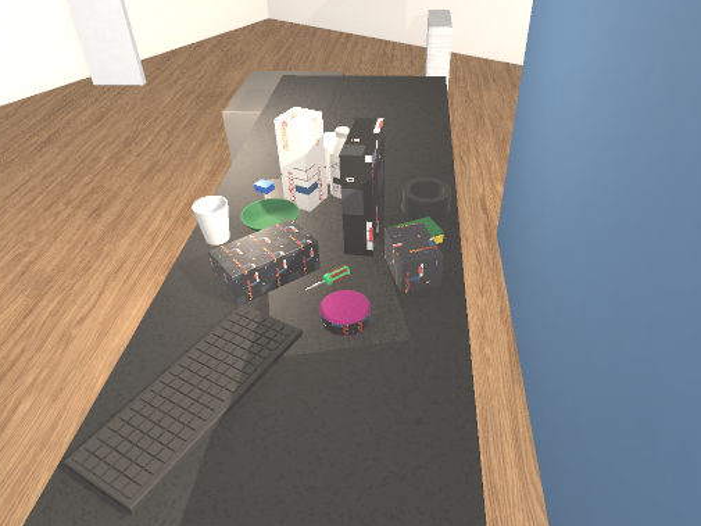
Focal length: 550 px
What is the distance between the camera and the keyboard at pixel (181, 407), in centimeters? 79.1 cm.
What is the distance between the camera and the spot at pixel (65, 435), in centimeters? 156.0 cm.
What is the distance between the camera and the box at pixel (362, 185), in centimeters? 98.6 cm.
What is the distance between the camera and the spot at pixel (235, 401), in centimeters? 80.0 cm.
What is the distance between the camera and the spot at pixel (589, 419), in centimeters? 104.1 cm.
